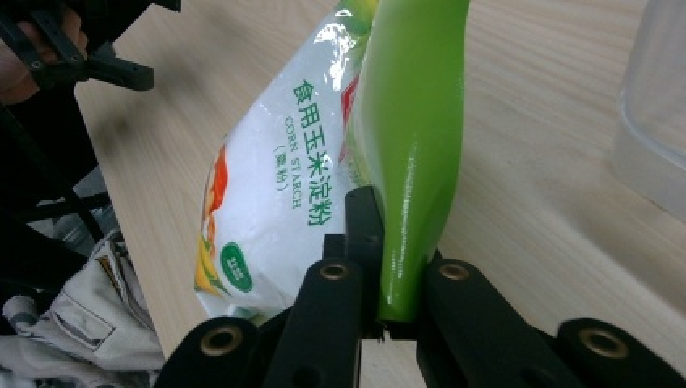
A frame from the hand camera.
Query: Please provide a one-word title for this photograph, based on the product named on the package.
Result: Cornstarch
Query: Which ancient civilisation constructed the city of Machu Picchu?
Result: The Inca civilisation
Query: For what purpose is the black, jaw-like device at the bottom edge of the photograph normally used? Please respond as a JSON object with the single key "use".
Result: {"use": "gripping and holding objects"}
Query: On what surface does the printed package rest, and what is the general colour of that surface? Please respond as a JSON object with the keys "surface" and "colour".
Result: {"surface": "table", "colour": "light brown"}
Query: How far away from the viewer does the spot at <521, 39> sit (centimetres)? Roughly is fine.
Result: Around 22 cm.
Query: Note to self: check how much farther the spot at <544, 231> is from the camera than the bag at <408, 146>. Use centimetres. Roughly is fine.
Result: Roughly 9 cm farther from the camera.
